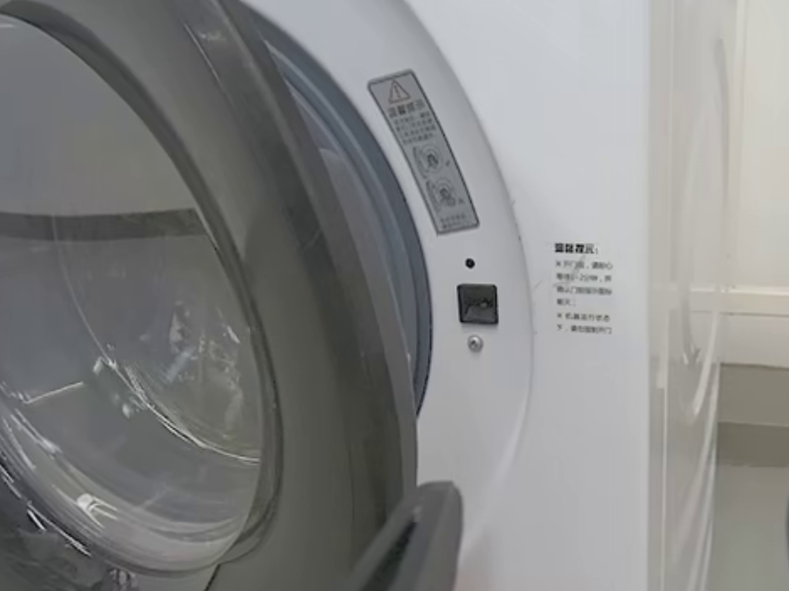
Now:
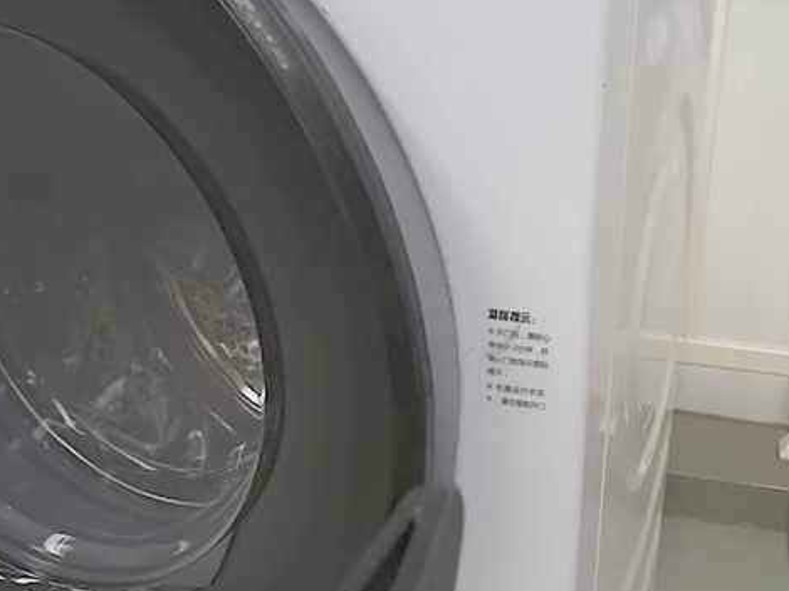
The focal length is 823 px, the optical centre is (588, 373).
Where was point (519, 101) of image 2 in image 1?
[569, 51]
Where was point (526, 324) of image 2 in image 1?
[590, 255]
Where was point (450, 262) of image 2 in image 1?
[513, 209]
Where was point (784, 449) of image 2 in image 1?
out of view
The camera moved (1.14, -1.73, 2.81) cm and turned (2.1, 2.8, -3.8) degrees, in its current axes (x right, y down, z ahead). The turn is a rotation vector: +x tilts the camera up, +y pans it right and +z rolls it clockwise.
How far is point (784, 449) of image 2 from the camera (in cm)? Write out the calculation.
Match in image 1: out of view, so can't triangulate
Depth ≈ 118.8 cm
